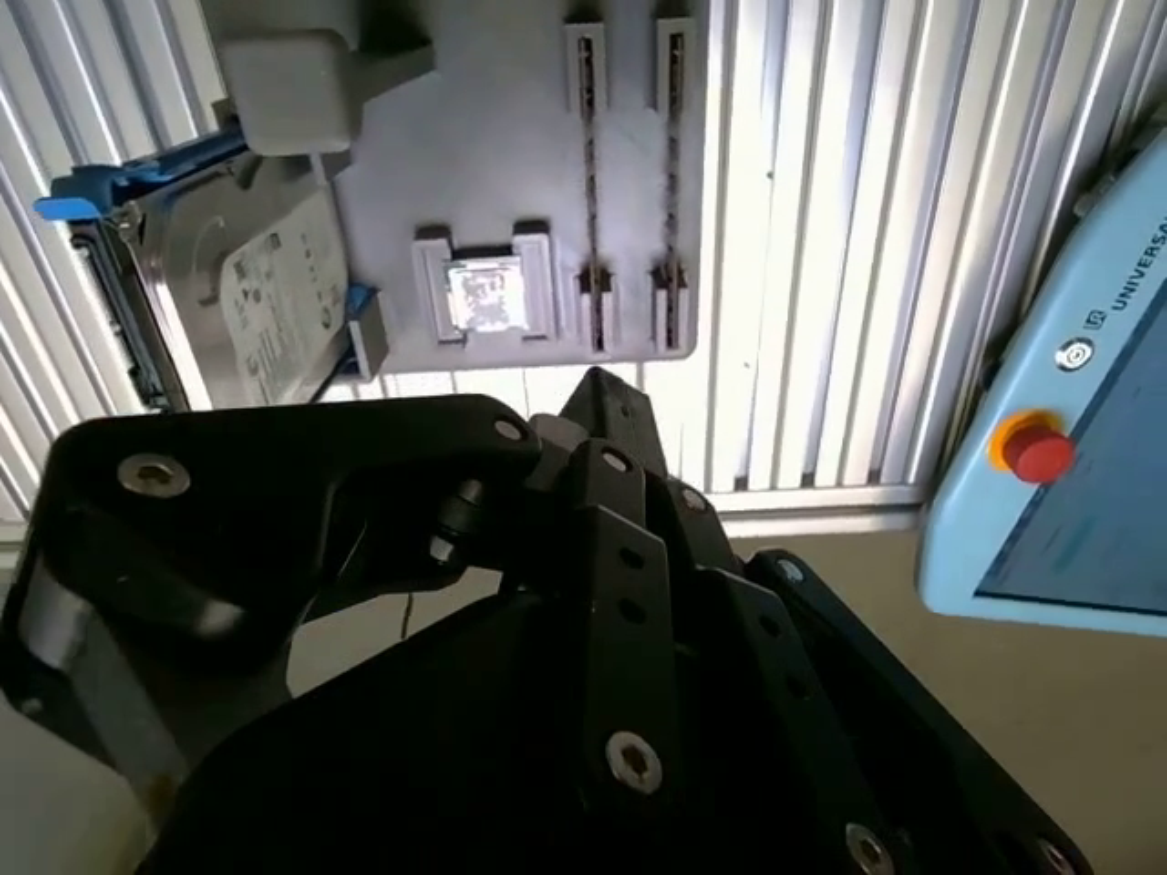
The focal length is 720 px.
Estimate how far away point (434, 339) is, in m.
0.36
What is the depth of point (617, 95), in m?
0.31
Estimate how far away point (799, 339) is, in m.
0.38
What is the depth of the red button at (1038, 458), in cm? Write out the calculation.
Physical size ~ 2.9 cm
Edge pixels: (1038, 425), (1038, 483)
Size in the image = 483 - 425 = 58 px
Distance = focal length * physical size / size in the image = 720 * 2.9 / 58 = 36.0 cm
